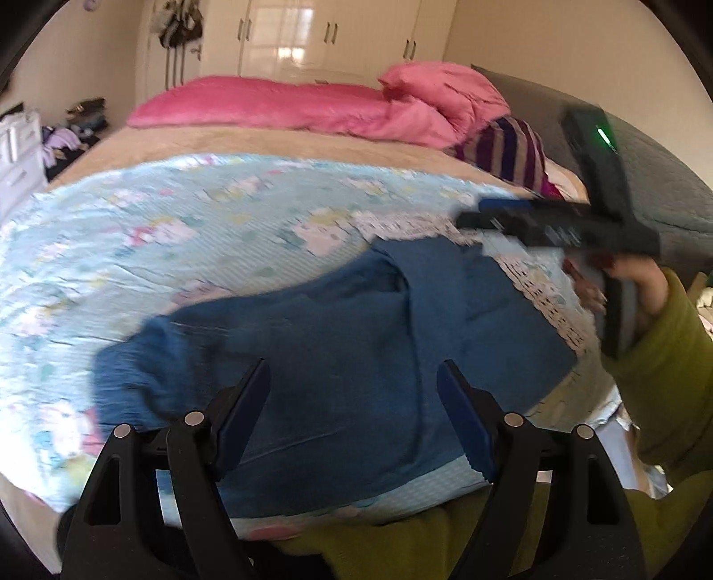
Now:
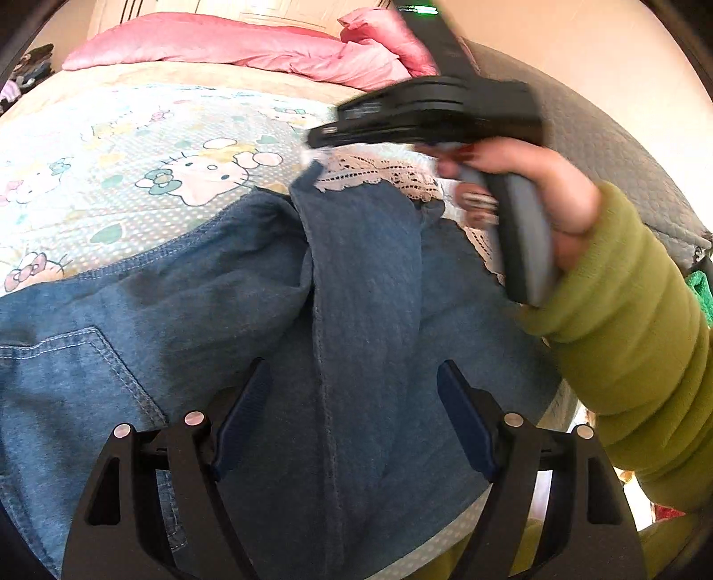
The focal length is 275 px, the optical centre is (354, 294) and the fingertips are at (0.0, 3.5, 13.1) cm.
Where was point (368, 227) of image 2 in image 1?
[433, 267]
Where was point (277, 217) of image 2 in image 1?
[384, 265]
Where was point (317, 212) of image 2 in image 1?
[404, 260]
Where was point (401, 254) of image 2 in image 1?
[455, 283]
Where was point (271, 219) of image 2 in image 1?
[381, 267]
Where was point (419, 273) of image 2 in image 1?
[465, 294]
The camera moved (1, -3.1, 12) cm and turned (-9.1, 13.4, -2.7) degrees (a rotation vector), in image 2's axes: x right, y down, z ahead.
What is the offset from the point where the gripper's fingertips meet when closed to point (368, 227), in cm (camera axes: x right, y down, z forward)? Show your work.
In image 1: (433, 267)
Lens distortion: small
Without the rotation = (433, 267) rotated by (9.1, -13.4, 2.7) degrees = (370, 226)
Shift in x = 370 - 368 = 2 px, too small to triangulate
Depth ≈ 17.8 cm
Right of the camera = (x - centre x) × depth / focal length = (368 - 354) × 17.8 / 275 = 0.9 cm
Down from the camera = (y - centre y) × depth / focal length = (227 - 294) × 17.8 / 275 = -4.3 cm
Offset = (right, down, depth) - fingertips = (0.9, -4.3, 17.8) - (0.0, 3.5, 13.1) = (0.9, -7.8, 4.7) cm
Would the fingertips close on that exact spot? no
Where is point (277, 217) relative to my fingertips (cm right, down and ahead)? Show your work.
In image 1: (384, 265)
Lens distortion: too large to triangulate
Depth ≈ 15.9 cm
Right of the camera ≈ -4.7 cm
Down from the camera ≈ -4.7 cm
Offset = (right, down, depth) - fingertips = (-4.7, -4.7, 15.9) - (0.0, 3.5, 13.1) = (-4.7, -8.2, 2.8) cm
Would the fingertips close on that exact spot? no
